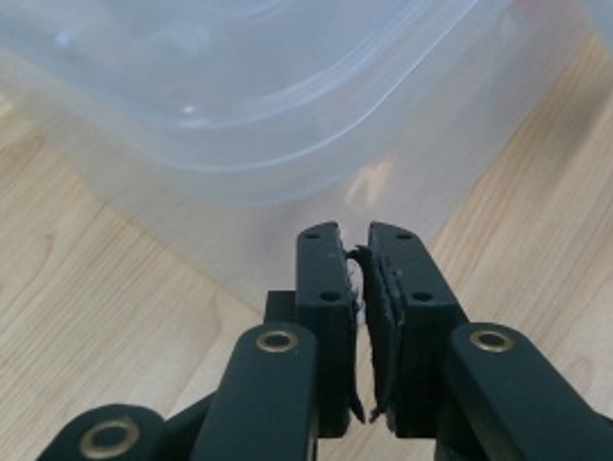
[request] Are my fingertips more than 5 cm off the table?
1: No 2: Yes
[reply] 2
